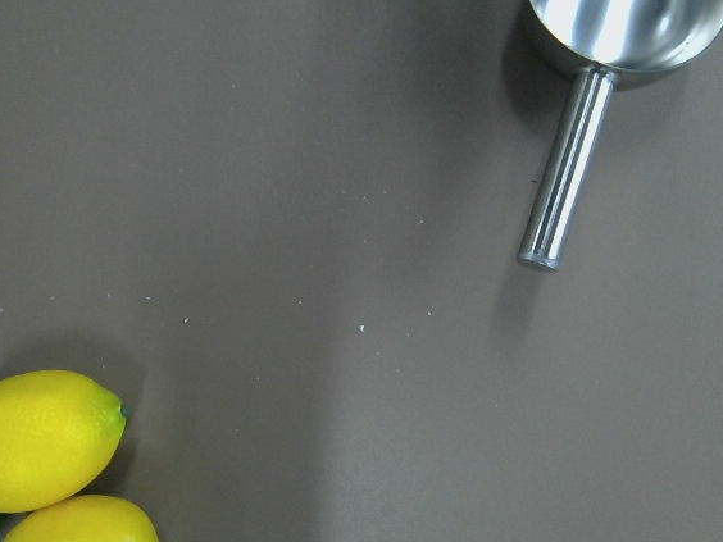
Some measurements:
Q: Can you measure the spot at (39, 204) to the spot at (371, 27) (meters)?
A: 0.212
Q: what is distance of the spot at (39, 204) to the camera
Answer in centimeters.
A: 33.4
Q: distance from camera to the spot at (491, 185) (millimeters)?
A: 322
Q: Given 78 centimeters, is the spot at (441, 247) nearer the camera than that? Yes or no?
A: yes
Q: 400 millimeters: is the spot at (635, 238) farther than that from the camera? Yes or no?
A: no
